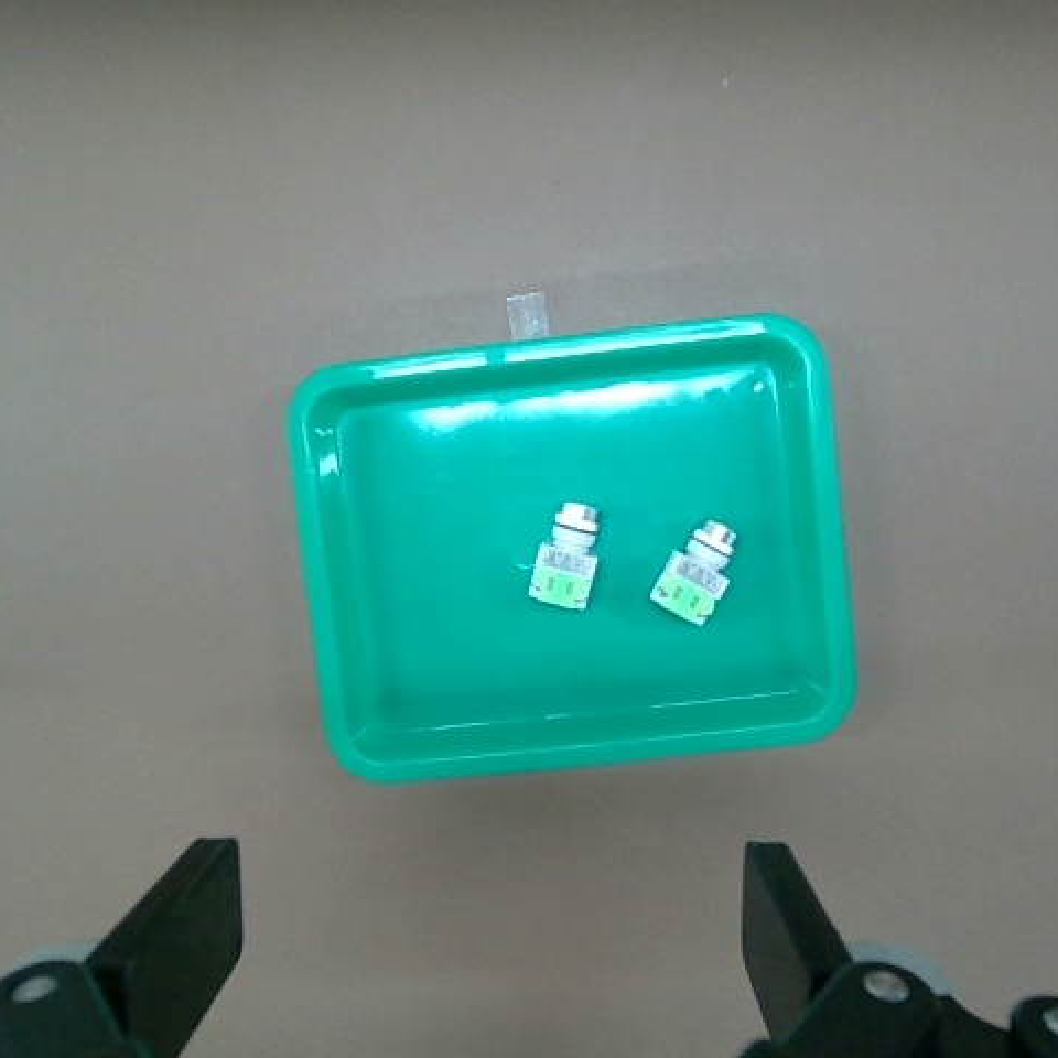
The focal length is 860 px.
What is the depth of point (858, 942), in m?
0.56
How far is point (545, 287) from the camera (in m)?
0.54
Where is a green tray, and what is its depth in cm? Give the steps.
Pixel: (437, 461)
Endpoints: (307, 579), (840, 522)
Size in the image = sqrt((840 - 307)^2 + (579 - 522)^2) = 536 px
True size ≈ 32.9 cm
Depth = focal length * true size / size in the image = 860 * 32.9 / 536 = 52.8 cm
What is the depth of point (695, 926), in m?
0.56
